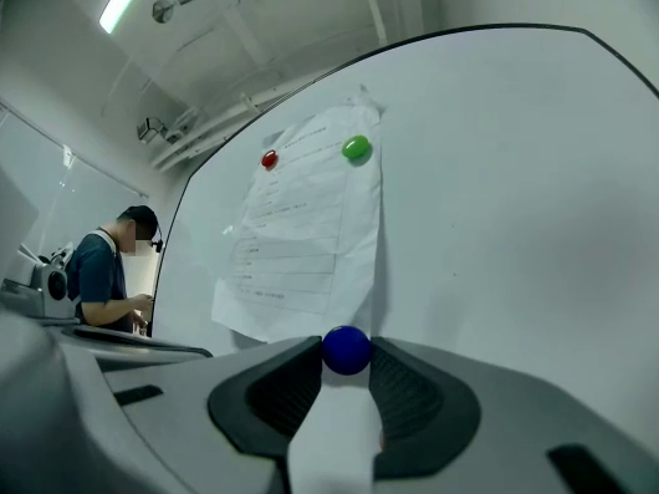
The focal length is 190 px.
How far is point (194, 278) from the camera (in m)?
0.30
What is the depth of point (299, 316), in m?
0.15
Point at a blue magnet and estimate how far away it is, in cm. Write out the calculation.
Position in the image: (346, 349)
Opposite edges: (346, 326), (346, 375)
Apparent span = 375 − 326 = 49 px
Actual span ≈ 2.7 cm
Distance = focal length × actual span ÷ apparent span = 190 × 2.7 ÷ 49 = 10.5 cm
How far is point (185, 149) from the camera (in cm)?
168.5
